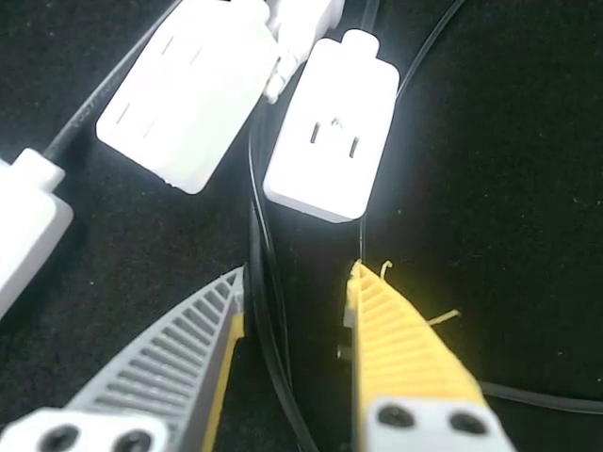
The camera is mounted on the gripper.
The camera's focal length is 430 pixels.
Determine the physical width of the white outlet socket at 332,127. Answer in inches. 1.2 inches.
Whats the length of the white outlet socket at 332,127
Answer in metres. 0.059 metres.
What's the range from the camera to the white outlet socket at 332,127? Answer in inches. 4.9 inches.
